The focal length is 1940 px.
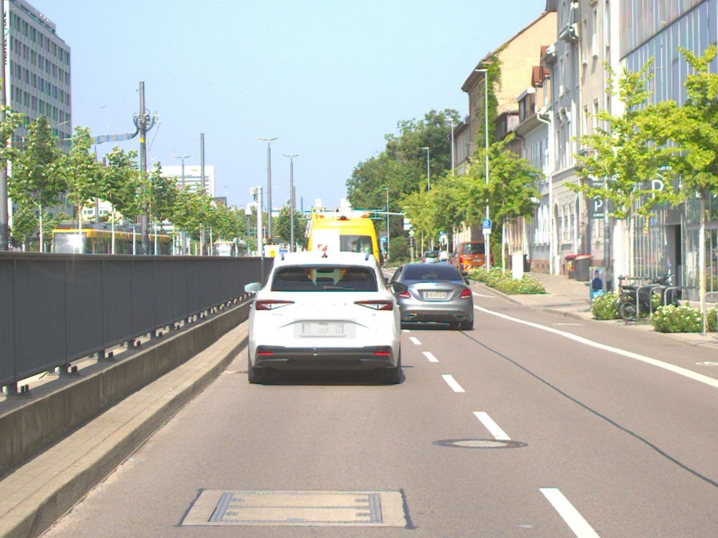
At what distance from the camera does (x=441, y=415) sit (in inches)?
710

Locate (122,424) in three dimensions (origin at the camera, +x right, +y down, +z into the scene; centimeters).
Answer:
(-186, 122, 1530)

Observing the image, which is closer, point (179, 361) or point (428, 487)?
point (428, 487)

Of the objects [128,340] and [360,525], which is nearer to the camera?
[360,525]

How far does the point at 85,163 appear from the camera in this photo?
198 ft

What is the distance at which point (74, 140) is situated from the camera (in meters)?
60.7

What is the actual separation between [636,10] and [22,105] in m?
33.9

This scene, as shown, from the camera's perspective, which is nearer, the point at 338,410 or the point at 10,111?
the point at 338,410

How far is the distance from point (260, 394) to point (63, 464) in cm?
841

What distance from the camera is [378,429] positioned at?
1672cm

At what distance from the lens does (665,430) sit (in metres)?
16.9

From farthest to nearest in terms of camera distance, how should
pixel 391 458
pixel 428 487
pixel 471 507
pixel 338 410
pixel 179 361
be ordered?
pixel 179 361, pixel 338 410, pixel 391 458, pixel 428 487, pixel 471 507

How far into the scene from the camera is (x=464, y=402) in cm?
1993

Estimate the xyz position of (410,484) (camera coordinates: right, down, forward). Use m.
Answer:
(0.34, 1.40, 12.65)

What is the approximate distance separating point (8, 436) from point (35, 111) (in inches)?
1555

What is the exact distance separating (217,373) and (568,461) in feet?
27.5

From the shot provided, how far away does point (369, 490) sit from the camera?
1245 centimetres

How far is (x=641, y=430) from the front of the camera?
16.9 metres

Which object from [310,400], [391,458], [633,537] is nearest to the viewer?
[633,537]

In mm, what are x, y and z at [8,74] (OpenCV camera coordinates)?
(-9065, -4999, 50286)

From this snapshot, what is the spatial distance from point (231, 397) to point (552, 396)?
134 inches

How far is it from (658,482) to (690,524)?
6.78ft

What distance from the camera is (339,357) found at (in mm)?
22124
